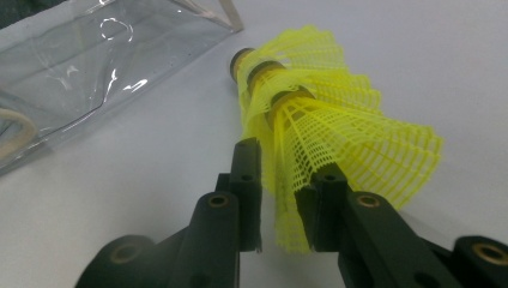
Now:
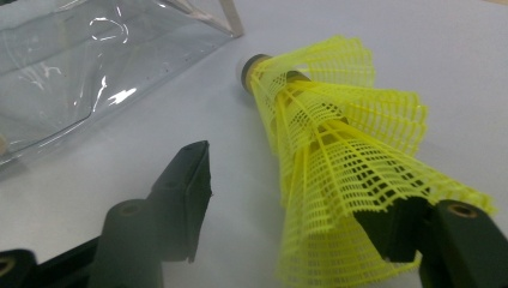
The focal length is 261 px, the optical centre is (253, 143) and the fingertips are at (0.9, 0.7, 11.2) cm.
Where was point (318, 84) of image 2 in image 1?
[290, 69]
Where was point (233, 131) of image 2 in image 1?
[224, 118]
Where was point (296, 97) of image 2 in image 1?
[268, 81]
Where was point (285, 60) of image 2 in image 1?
[263, 50]
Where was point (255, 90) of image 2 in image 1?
[239, 78]
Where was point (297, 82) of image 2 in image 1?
[275, 70]
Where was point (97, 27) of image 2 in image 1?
[111, 28]
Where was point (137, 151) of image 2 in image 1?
[142, 135]
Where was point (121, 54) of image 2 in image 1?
[130, 51]
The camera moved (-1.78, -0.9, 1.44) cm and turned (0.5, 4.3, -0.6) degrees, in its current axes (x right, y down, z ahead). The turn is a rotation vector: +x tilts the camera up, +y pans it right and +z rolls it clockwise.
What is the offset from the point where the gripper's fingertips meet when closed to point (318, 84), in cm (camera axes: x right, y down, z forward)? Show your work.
Match in image 1: (290, 69)
Lens distortion: small
Without the rotation = (290, 69) rotated by (-0.5, -4.3, 0.6) degrees = (271, 72)
Parallax in x = 271 - 318 = -47 px
Pixels from centre = 271 - 253 = 18 px
Depth = (focal length × move right - pixels from centre × move ahead) / parallax = (261 × (-1.78) - 18 × 1.44) / (-47) = (-464.58 - 25.92) / (-47) = -490.5 / (-47) = 10.4 cm
Right of the camera = (x - centre x) × depth / focal length = (318 - 253) × 10.4 / 261 = 2.6 cm
Down from the camera = (y - centre y) × depth / focal length = (84 - 143) × 10.4 / 261 = -2.4 cm
From the fingertips = (right, down, depth) - fingertips = (2.6, -2.4, 10.4) - (0.9, 0.7, 11.2) = (1.7, -3.1, -0.8) cm
Between the fingers? no
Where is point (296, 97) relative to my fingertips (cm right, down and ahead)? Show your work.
Match in image 1: (268, 81)
Lens distortion: small
Without the rotation = (268, 81) rotated by (-0.5, -4.3, 0.6) degrees = (249, 84)
Parallax in x = 249 - 296 = -47 px
Pixels from centre = 249 - 253 = -4 px
Depth = (focal length × move right - pixels from centre × move ahead) / parallax = (261 × (-1.78) - (-4) × 1.44) / (-47) = (-464.58 - (-5.76)) / (-47) = -458.82 / (-47) = 9.8 cm
Right of the camera = (x - centre x) × depth / focal length = (296 - 253) × 9.8 / 261 = 1.6 cm
Down from the camera = (y - centre y) × depth / focal length = (97 - 143) × 9.8 / 261 = -1.7 cm
From the fingertips = (right, down, depth) - fingertips = (1.6, -1.7, 9.8) - (0.9, 0.7, 11.2) = (0.7, -2.4, -1.4) cm
Between the fingers? no
